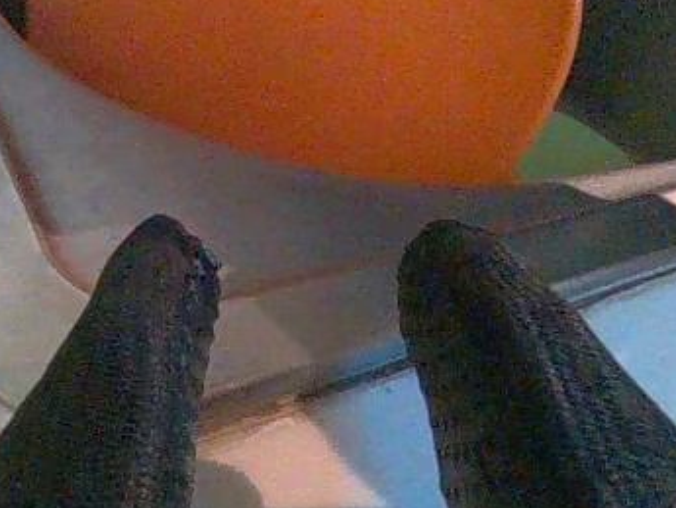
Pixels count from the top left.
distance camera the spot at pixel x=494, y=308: 3.2 in.
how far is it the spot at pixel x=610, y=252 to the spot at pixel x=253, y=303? 3.4 in.
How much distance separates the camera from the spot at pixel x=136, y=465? 2.4 in.
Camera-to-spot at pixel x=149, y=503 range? 2.4 in.
